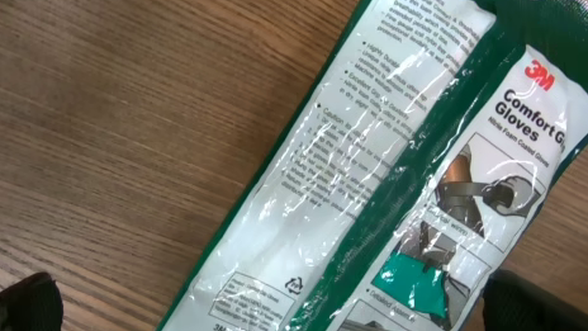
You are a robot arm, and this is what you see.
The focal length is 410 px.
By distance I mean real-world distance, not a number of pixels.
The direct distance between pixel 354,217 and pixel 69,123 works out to five inches.
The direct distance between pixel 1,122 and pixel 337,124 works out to six inches.
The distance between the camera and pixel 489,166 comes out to eight inches.
